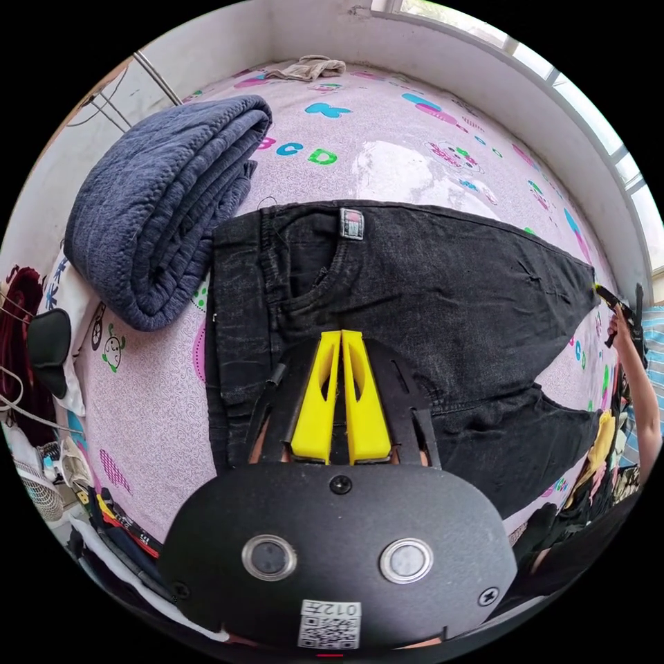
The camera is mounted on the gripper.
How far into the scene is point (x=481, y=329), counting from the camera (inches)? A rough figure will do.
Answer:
The camera is 7 in from point (x=481, y=329).
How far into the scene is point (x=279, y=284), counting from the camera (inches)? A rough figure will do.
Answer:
The camera is 7 in from point (x=279, y=284).
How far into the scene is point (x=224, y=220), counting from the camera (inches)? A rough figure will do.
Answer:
The camera is 7 in from point (x=224, y=220).
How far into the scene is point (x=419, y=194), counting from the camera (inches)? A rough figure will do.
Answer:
The camera is 8 in from point (x=419, y=194).
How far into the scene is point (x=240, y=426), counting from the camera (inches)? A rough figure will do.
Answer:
The camera is 6 in from point (x=240, y=426).
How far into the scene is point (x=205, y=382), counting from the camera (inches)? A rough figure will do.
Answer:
The camera is 7 in from point (x=205, y=382).
